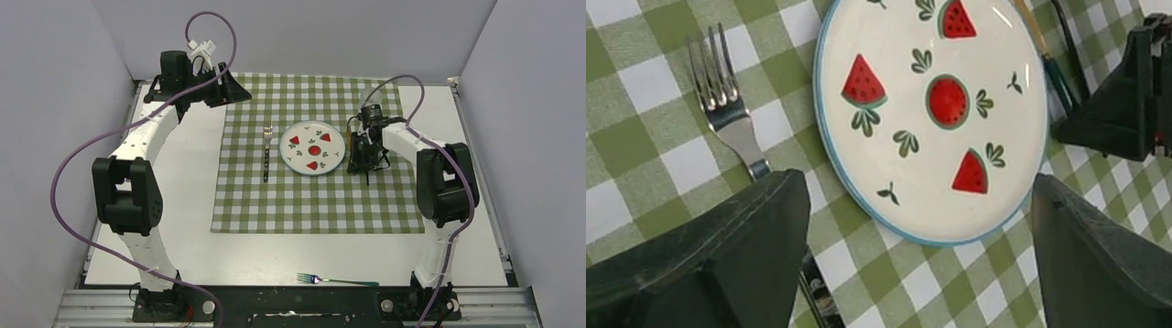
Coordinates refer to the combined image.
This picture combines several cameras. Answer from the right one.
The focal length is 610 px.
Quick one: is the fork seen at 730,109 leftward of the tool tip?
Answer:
yes
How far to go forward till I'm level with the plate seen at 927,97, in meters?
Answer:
Something like 0.195 m.
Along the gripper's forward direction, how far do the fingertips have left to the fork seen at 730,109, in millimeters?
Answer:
Still 132 mm.
